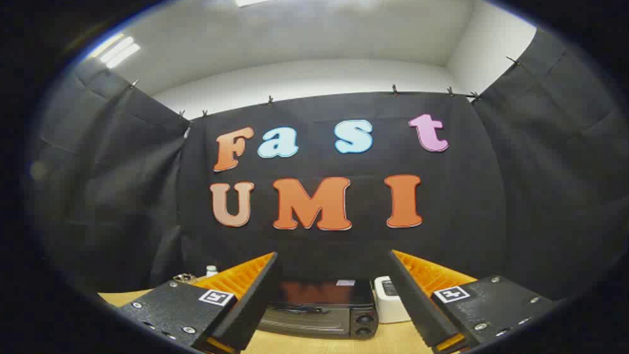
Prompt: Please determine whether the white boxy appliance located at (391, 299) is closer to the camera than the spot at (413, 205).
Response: yes

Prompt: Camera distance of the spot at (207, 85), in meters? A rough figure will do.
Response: 2.11 meters

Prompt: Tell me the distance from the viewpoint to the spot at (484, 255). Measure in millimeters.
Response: 684 millimeters

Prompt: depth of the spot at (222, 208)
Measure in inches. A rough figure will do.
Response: 43 inches

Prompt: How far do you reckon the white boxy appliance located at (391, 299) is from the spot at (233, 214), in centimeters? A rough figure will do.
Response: 92 centimeters

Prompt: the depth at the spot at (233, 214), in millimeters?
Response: 1066 millimeters

